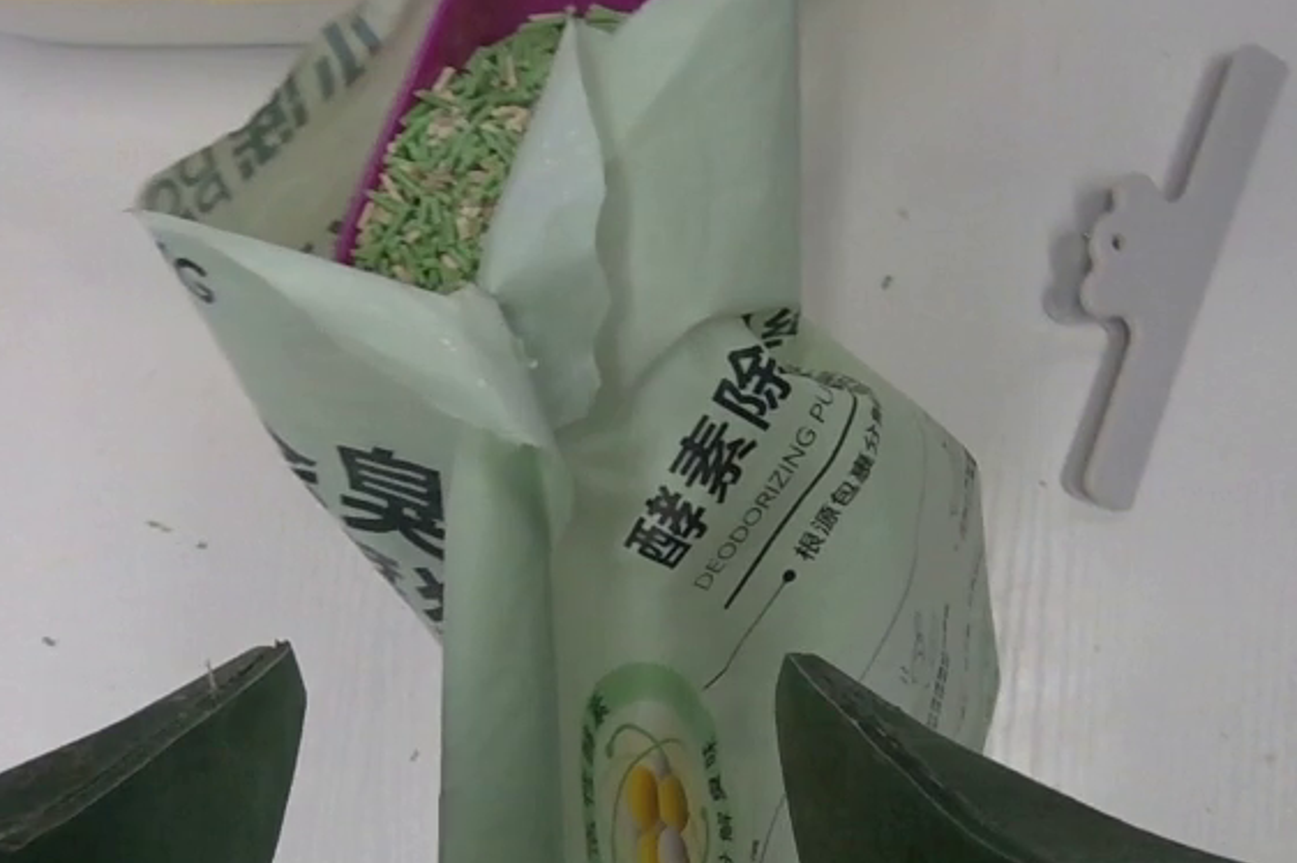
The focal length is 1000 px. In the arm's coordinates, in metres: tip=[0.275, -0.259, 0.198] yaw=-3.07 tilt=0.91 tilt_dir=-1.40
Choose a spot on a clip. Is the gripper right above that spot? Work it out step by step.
Clip: pixel (1161, 268)
Going straight down, the gripper lands at: (540, 666)
Error right in the image: about 0.165 m
Error up in the image: about 0.110 m
Image right, in the arm's axes = (cos(yaw), sin(yaw)) = (cos(-3.07), sin(-3.07)) = (-0.997, -0.072)
Image up, in the arm's axes = (-sin(yaw), cos(yaw)) = (0.072, -0.997)
Move = error right * image right + error up * image up = 0.165 * (-0.997, -0.072) + 0.110 * (0.072, -0.997) = (-0.157, -0.122) m
Target = tip + move = (0.275, -0.259) + (-0.157, -0.122) = (0.118, -0.381) m
Length of the move = sqrt((-0.157)^2 + (-0.122)^2) = 0.199 m
Lined up (within 0.02 m)? 0.199 >= 0.02, so no
